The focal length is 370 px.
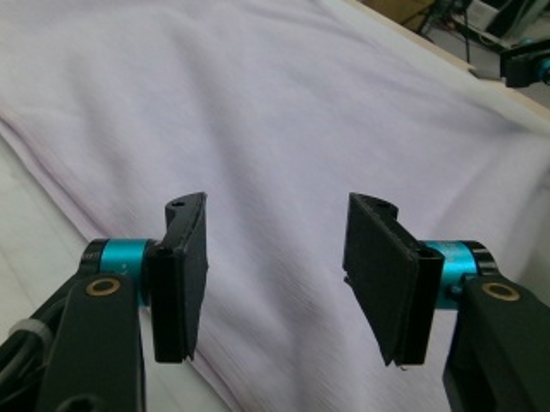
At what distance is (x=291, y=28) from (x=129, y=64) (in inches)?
7.49

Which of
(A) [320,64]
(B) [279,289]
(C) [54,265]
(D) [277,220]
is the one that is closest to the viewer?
(C) [54,265]

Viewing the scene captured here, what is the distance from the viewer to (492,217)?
0.785ft

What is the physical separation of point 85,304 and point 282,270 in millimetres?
116

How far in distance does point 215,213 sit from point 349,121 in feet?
0.484

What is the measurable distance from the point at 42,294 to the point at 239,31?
282mm

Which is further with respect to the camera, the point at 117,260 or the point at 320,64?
the point at 320,64

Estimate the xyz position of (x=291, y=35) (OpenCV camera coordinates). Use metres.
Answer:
(0.015, -0.165, 0.362)

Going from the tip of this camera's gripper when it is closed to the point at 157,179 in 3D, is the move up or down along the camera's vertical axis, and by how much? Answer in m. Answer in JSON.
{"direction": "up", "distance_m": 0.021}

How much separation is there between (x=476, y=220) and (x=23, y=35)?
31.1cm

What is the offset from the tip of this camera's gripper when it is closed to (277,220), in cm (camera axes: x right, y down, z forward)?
(0.2, 0.0, 7.6)

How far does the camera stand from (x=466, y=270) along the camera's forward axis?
79mm

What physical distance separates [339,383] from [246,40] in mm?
284

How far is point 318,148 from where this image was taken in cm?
24.5

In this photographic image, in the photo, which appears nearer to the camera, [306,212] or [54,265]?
[54,265]

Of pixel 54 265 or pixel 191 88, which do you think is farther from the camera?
pixel 191 88

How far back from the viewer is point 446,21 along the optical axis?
276.5 cm

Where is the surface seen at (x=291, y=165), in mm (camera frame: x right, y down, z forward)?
(9, -24, 224)

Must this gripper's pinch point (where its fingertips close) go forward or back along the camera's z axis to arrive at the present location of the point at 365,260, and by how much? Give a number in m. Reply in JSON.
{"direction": "back", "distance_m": 0.021}

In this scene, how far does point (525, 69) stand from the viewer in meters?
0.310

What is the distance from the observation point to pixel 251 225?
18.3 cm

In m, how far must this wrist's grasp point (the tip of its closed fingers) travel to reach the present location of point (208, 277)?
0.054

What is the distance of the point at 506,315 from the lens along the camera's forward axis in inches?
2.55

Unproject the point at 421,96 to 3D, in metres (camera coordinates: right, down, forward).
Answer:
(0.133, -0.099, 0.352)

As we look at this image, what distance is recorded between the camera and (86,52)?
0.784 feet

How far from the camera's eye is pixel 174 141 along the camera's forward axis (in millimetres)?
206

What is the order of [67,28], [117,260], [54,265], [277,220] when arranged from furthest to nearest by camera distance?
[67,28] > [277,220] > [54,265] > [117,260]
